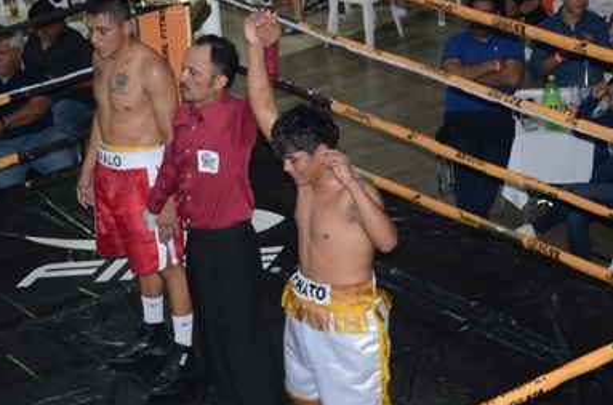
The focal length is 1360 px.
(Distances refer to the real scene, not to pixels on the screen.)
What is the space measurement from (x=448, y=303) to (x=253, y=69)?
52.2 inches

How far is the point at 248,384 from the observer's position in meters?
3.93

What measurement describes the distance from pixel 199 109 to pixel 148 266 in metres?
0.69

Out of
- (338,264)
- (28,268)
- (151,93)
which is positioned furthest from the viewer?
(28,268)

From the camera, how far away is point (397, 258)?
5.10m

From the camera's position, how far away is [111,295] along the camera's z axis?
16.2 ft

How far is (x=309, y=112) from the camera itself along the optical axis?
345 cm

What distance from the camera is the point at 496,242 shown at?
17.0 ft

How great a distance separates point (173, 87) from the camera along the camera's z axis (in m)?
4.23

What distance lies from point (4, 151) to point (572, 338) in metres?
2.99

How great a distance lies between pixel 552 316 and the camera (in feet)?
15.3

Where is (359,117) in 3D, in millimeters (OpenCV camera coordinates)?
(184, -296, 4744)

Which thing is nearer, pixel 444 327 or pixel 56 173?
pixel 444 327

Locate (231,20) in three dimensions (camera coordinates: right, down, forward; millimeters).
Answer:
(-541, -1311, 9744)

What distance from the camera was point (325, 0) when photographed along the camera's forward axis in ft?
33.7

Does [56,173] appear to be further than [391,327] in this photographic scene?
Yes

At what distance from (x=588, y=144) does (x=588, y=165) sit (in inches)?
4.1

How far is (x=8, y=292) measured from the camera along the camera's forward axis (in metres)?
5.00

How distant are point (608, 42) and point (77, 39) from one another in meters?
2.73

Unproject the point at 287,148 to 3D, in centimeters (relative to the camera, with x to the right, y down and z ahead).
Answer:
(-5, -14, 342)

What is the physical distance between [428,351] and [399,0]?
5655 millimetres

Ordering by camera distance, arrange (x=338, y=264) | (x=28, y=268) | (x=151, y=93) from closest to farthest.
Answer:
(x=338, y=264)
(x=151, y=93)
(x=28, y=268)

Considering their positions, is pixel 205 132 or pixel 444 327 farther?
pixel 444 327
